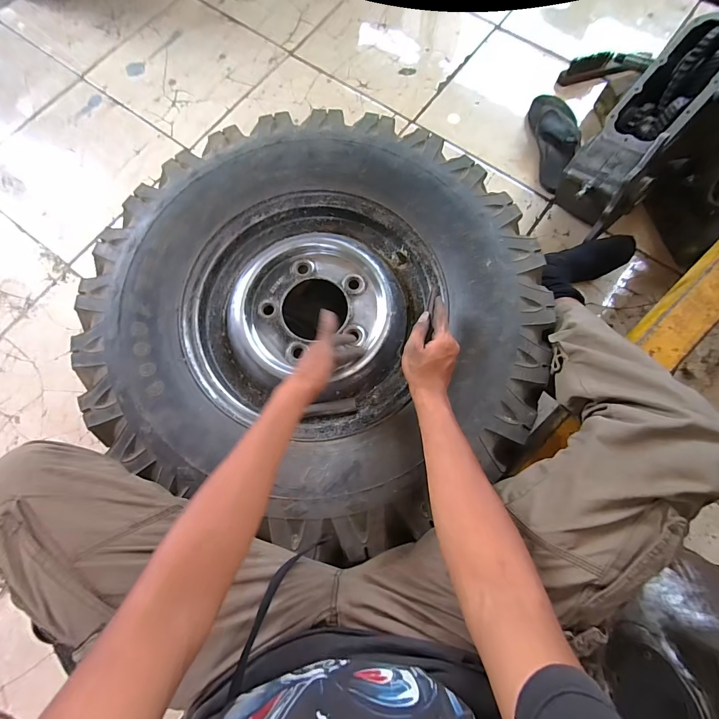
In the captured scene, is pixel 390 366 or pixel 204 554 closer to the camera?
pixel 204 554

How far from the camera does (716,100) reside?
0.607 meters

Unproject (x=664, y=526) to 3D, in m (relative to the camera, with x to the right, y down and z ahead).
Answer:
(0.301, 0.165, 0.354)

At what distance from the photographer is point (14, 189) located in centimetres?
83.8

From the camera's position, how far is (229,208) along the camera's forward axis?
2.035 ft

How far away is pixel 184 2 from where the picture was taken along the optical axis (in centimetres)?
92.8

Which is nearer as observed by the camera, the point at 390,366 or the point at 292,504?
the point at 292,504

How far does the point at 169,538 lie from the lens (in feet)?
1.017

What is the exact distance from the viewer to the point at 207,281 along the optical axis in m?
0.631

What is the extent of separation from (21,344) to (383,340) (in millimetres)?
783

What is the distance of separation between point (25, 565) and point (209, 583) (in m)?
0.226

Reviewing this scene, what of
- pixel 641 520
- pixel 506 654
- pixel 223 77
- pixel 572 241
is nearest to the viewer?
pixel 506 654

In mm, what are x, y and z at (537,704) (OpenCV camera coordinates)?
(119, 231, 240)

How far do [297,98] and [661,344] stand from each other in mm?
944

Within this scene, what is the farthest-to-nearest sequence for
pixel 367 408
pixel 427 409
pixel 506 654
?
pixel 367 408 → pixel 427 409 → pixel 506 654

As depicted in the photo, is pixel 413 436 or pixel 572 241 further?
pixel 572 241

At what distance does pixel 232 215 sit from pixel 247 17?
2.291 ft

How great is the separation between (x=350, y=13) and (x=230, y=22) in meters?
0.310

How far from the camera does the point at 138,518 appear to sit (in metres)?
0.414

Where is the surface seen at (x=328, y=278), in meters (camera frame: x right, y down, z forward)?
(-0.054, -0.144, 0.633)

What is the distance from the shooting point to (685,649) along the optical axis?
46.4 cm

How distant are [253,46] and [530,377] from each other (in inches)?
40.93

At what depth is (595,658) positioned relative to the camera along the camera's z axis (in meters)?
0.526
